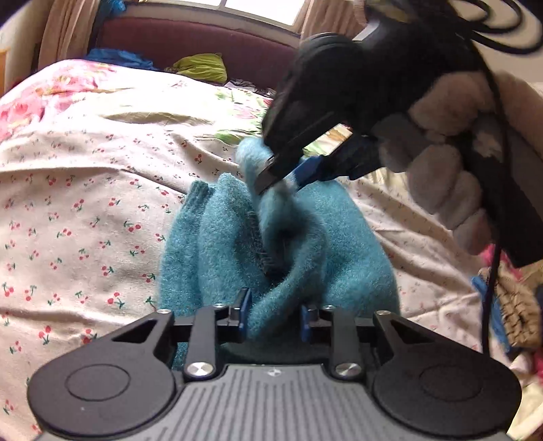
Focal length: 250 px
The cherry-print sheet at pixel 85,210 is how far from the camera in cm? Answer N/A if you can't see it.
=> Approx. 21.5 cm
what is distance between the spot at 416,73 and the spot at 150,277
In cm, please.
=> Approx. 23.5 cm
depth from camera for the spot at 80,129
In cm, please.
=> Approx. 28.2 cm
